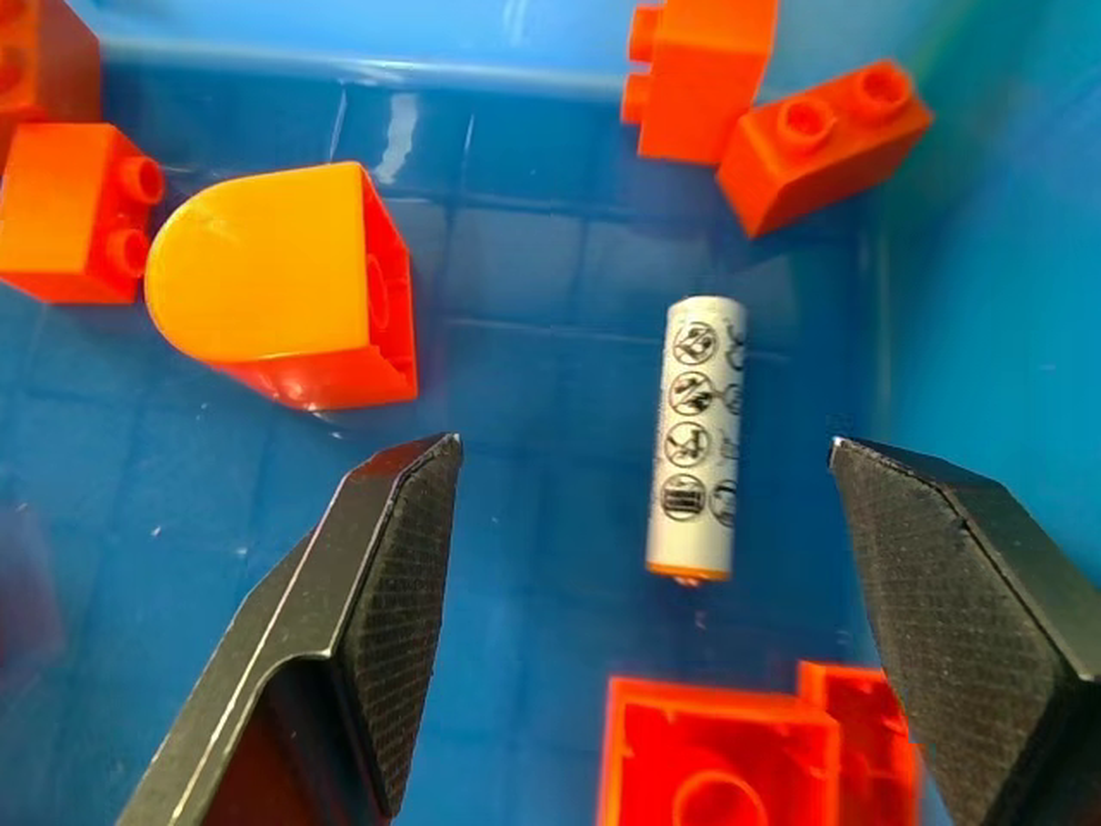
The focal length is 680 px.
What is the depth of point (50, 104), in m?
0.147
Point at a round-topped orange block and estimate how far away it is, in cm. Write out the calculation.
Location: (277, 274)
Edges: (149, 303), (409, 279)
Span in pixels = √((409 - 149)² + (303 - 279)²) = 261 px
True span ≈ 4.8 cm
Distance = focal length · true span / span in pixels = 680 · 4.8 / 261 = 12.5 cm
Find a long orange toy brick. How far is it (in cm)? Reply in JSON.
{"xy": [809, 150], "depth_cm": 13.2}
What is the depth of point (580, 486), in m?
0.146
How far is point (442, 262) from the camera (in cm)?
15.7
